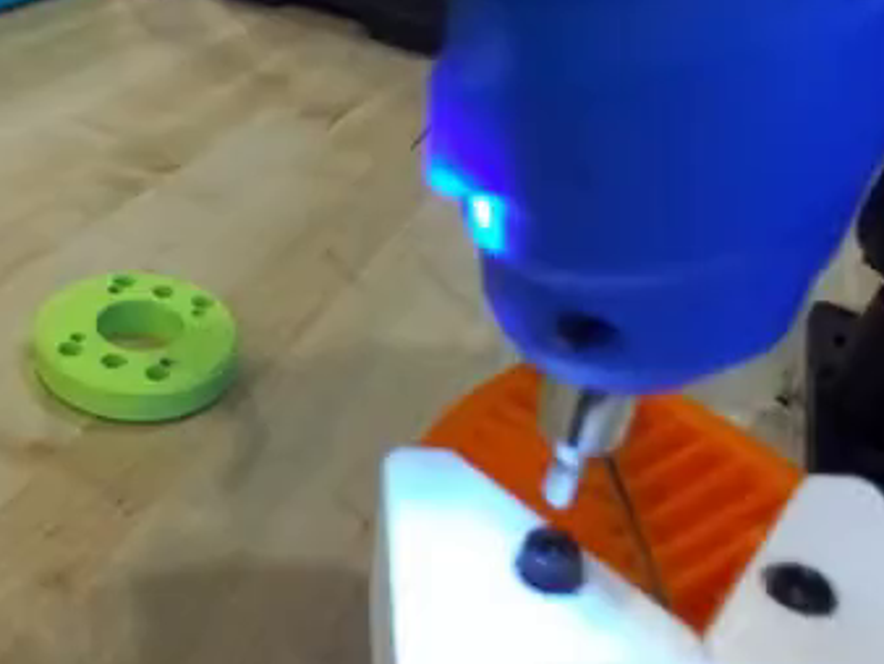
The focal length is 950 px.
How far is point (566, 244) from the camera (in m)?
0.11
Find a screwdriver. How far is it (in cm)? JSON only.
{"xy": [702, 87], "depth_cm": 9.6}
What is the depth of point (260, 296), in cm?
48.9
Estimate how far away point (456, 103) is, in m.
0.11
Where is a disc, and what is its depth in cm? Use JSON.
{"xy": [134, 343], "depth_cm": 43.3}
